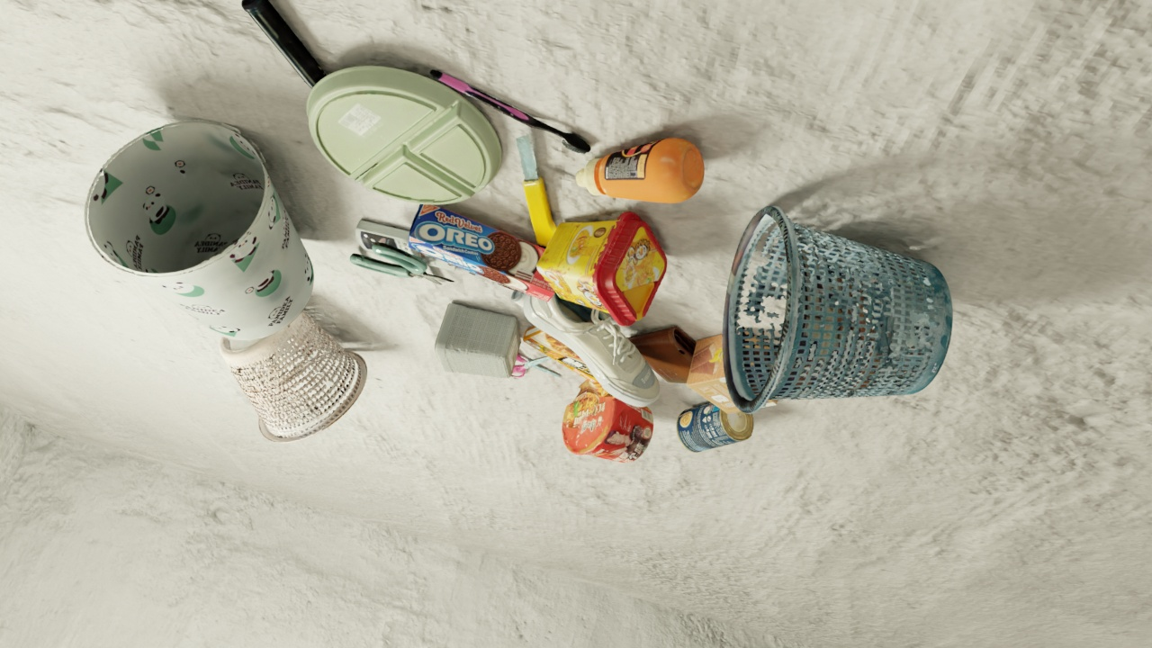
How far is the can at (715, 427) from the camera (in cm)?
135.8
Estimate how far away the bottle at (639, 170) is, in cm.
89.0
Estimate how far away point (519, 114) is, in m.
0.883
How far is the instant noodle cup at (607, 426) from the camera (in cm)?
141.4
